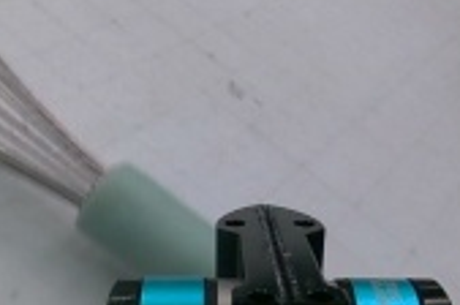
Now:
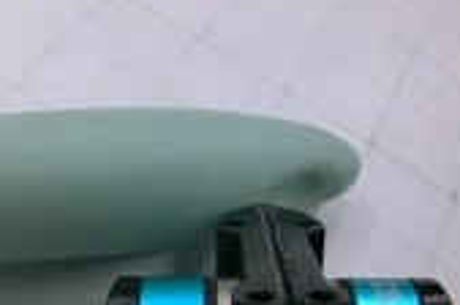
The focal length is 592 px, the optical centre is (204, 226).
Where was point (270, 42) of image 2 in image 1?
[402, 216]
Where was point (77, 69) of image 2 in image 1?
hidden
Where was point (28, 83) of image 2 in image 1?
hidden
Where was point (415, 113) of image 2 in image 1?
out of view
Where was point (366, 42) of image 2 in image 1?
out of view
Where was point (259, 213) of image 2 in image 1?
on the gripper
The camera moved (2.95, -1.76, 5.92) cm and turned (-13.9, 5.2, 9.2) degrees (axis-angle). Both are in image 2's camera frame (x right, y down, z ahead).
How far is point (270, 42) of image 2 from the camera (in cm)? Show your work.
Same point in image 1: (402, 216)
Lens distortion: small
With the camera's turn undone = (402, 216) rotated by (13.9, -5.2, -9.2) degrees = (335, 43)
Shift in x = 335 - 270 = 65 px
Pixels from centre = 335 - 204 = 131 px
Depth = (focal length × move right - pixels from centre × move ahead) / shift = (592 × 2.95 - 131 × 5.92) / 65 = (1746.4 - 775.52) / 65 = 970.88 / 65 = 14.9 cm
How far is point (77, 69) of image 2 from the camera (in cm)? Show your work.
Same point in image 1: hidden, so can't triangulate
Estimated depth ≈ 12.7 cm
